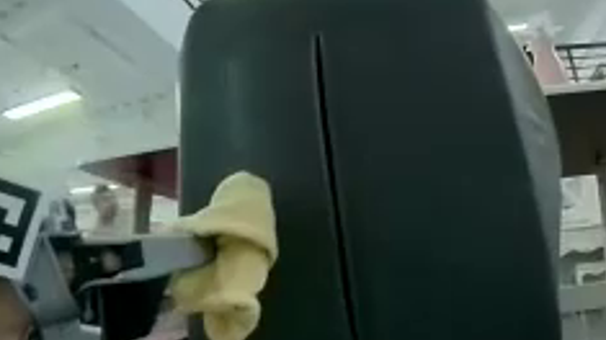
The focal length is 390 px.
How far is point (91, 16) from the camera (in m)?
2.654
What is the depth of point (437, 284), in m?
0.337
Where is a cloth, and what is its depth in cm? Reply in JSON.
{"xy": [233, 251], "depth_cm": 30.4}
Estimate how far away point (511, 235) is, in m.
0.325
